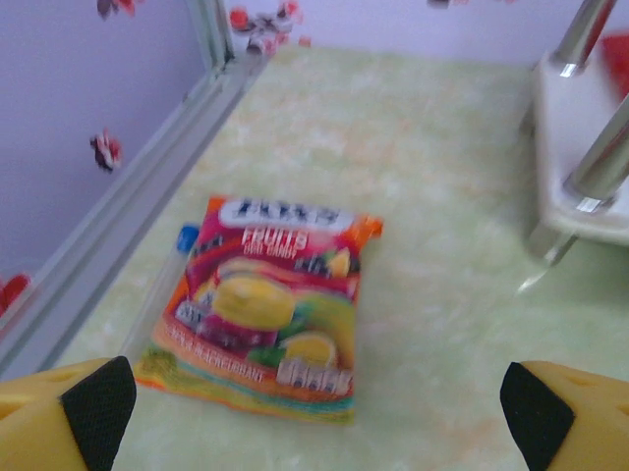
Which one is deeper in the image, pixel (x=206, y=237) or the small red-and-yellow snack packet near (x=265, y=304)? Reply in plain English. Probably pixel (x=206, y=237).
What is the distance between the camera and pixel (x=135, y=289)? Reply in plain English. Pixel (x=135, y=289) sits about 10.9 inches away.
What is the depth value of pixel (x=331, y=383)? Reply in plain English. Roughly 8.2 inches from the viewpoint.
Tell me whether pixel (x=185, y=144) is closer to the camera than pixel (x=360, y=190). No.
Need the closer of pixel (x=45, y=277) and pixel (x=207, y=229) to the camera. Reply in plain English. Going with pixel (x=207, y=229).
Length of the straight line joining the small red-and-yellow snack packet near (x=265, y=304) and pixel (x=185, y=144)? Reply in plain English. Approximately 9.8 inches.
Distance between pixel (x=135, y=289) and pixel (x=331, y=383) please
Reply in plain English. It's about 6.3 inches.
